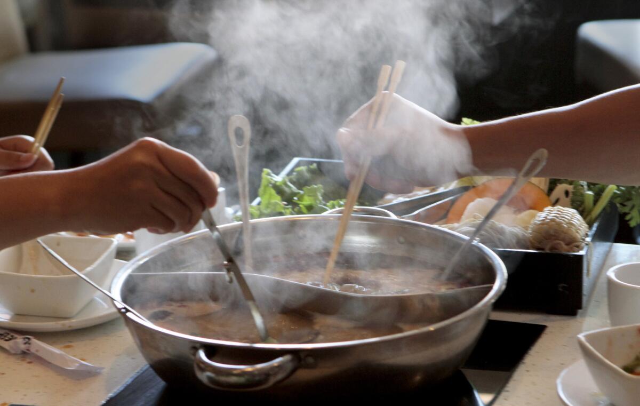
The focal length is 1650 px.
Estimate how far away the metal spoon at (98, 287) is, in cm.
144.6
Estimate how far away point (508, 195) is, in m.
1.44
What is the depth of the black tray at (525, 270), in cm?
154.5
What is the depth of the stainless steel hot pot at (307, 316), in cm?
132.6
